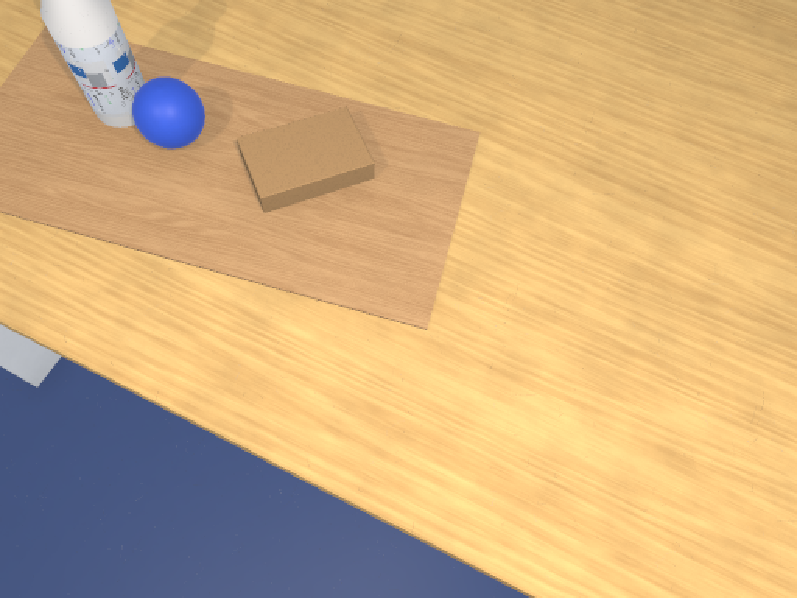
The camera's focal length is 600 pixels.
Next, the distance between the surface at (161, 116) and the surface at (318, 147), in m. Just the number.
0.146
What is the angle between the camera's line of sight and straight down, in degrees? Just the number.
25
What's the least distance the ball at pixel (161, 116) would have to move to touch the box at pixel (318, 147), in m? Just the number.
0.036
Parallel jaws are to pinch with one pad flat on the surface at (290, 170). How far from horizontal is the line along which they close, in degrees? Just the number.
90
